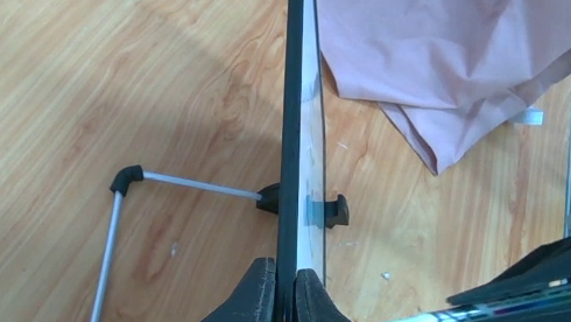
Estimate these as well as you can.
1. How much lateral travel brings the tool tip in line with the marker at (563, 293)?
right: 13.4 centimeters
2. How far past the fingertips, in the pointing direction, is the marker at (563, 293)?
roughly 4.6 centimeters
